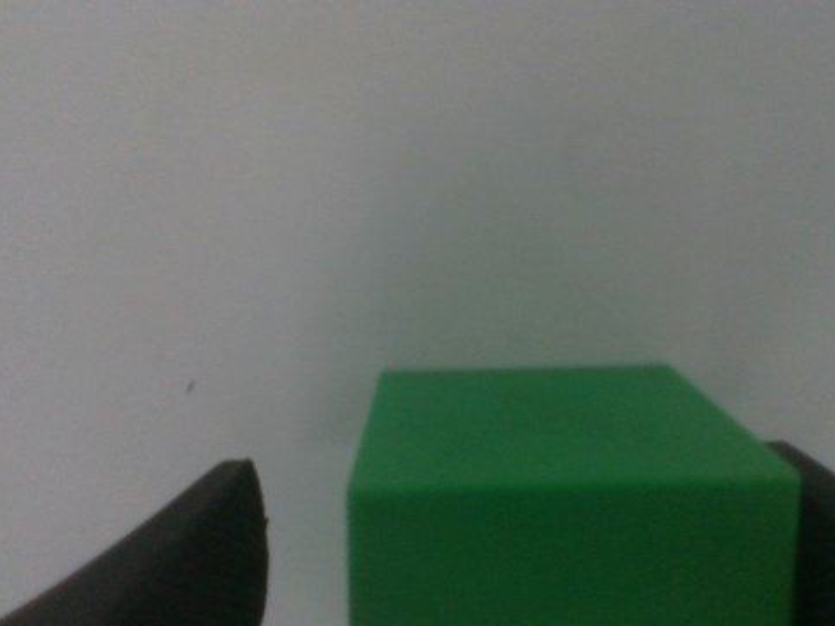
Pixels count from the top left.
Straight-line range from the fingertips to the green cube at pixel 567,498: 21 mm.
